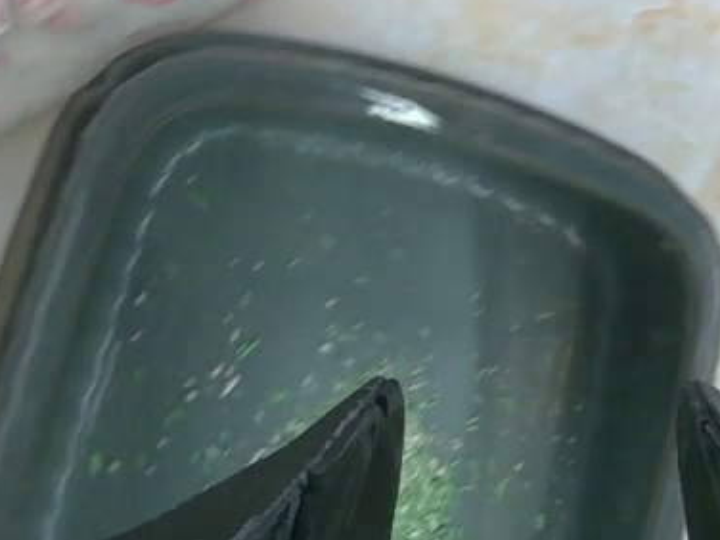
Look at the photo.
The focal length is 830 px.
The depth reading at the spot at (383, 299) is thirty-eight centimetres.
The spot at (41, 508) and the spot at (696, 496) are twenty-nine centimetres apart.
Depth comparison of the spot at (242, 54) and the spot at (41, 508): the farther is the spot at (41, 508).
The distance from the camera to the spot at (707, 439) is eleven centimetres.
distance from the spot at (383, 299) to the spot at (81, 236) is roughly fourteen centimetres
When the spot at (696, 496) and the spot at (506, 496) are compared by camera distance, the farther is the spot at (506, 496).
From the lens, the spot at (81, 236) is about twenty-seven centimetres away.
